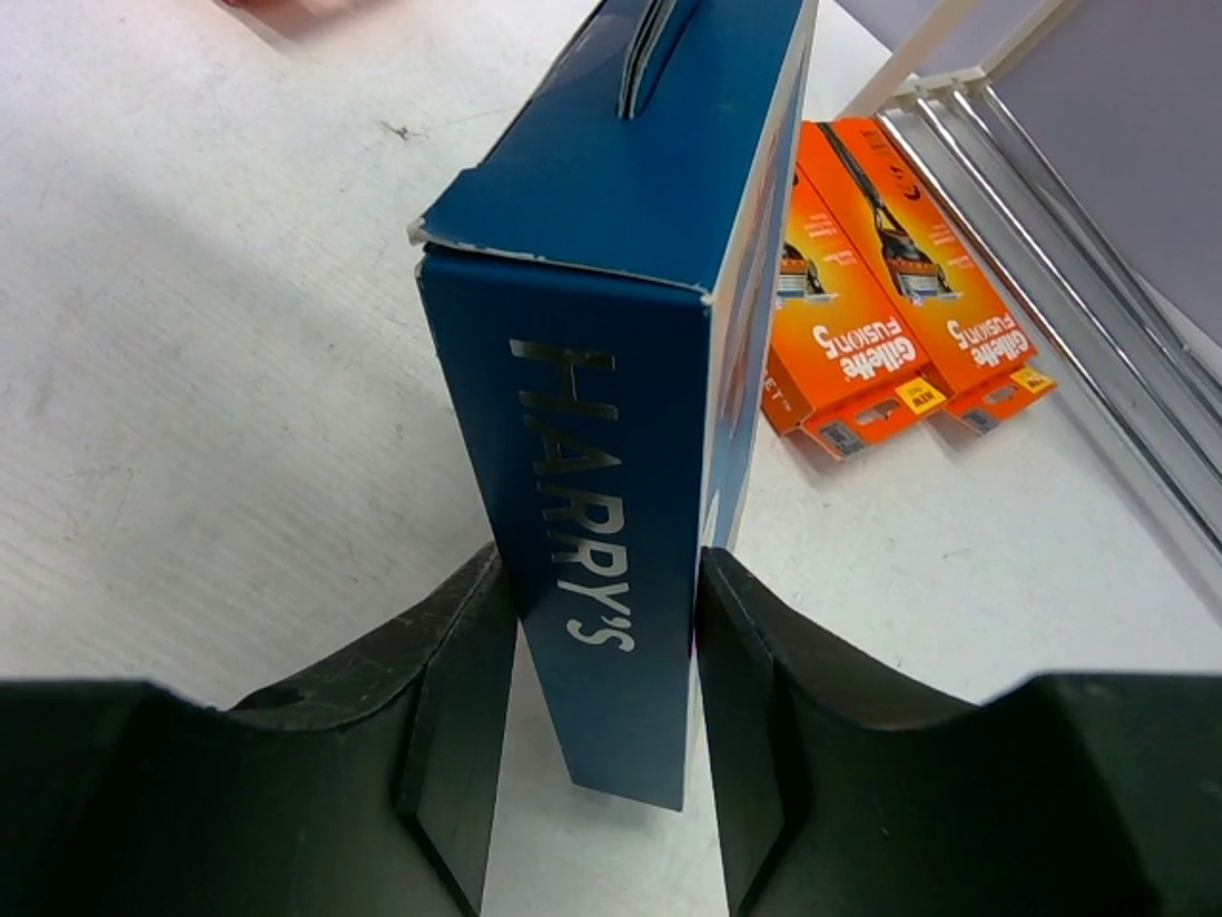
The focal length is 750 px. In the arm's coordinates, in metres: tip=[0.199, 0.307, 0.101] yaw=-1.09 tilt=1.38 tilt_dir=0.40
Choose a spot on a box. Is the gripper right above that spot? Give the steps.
Box: at (600, 262)
Where the gripper would land: (592, 550)
Offset right in the picture ~ -0.032 m
Offset up in the picture ~ -0.001 m
Picture right, in the arm's axes = (cos(yaw), sin(yaw)) = (cos(-1.09), sin(-1.09)) = (0.462, -0.887)
Picture up, in the arm's axes = (-sin(yaw), cos(yaw)) = (0.887, 0.462)
Move = offset right * picture right + offset up * picture up = -0.032 * (0.462, -0.887) + (-0.001) * (0.887, 0.462) = (-0.016, 0.028) m
Target = tip + move = (0.199, 0.307) + (-0.016, 0.028) = (0.183, 0.335) m
Distance to move = sqrt((-0.016)**2 + 0.028**2) = 0.032 m
Lined up (within 0.02 m)? 0.032 >= 0.02, so no
